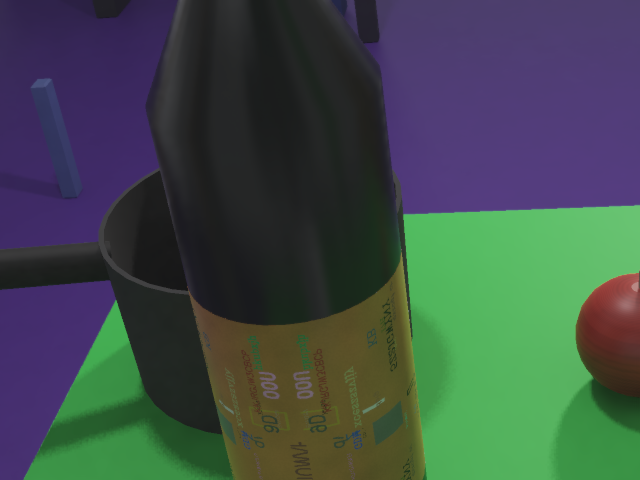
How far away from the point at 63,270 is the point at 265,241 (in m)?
0.233

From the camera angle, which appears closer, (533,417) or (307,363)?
(307,363)

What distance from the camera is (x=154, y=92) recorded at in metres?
0.395

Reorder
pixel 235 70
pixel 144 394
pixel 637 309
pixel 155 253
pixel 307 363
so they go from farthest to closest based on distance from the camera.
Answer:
pixel 155 253 > pixel 144 394 > pixel 637 309 > pixel 307 363 > pixel 235 70

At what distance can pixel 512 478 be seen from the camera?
54.2 cm

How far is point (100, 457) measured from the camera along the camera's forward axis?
1.954 feet

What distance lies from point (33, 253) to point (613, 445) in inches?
12.51

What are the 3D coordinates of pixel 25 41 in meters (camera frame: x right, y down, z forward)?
(-0.842, -0.568, 3.148)

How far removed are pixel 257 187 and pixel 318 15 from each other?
6.3cm

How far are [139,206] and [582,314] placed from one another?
0.871 feet

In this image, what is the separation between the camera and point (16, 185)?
2.375m

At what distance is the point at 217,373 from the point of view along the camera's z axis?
1.460ft

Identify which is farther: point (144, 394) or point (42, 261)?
point (144, 394)

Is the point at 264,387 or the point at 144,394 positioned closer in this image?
the point at 264,387

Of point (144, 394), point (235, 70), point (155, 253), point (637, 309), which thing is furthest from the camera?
point (155, 253)

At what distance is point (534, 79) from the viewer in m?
2.478

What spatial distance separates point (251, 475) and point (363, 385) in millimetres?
70

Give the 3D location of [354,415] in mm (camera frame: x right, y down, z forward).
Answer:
(14, 70, 439)

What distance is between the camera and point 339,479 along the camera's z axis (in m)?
0.453

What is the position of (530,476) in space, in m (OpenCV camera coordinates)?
(0.103, 0.116, 0.541)

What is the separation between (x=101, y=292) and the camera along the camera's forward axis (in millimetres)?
1967

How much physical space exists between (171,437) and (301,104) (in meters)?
0.287

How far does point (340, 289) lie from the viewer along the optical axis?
0.408 metres
